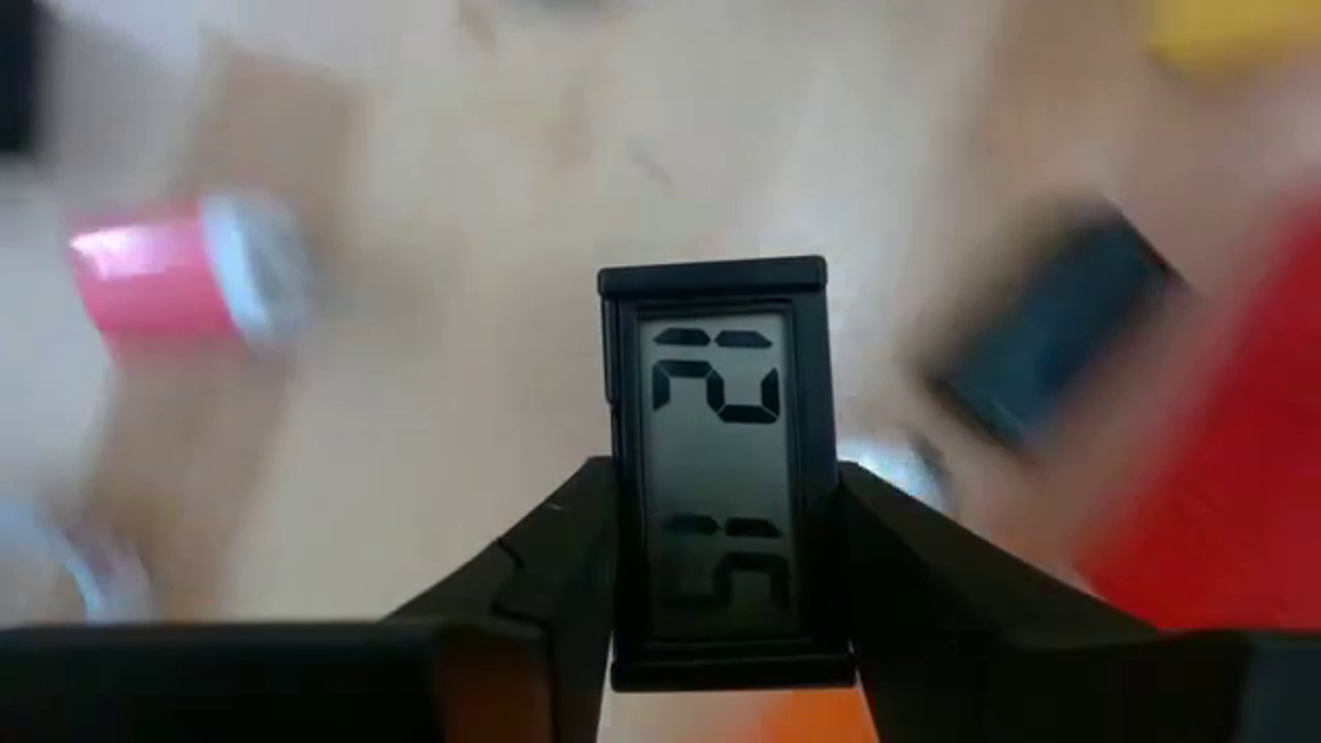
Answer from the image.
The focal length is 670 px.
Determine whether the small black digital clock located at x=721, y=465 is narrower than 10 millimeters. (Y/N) N
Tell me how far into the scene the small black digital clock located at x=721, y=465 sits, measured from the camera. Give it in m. Its depth is about 0.093 meters.
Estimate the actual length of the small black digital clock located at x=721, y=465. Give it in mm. Roughly 58 millimeters at its longest.
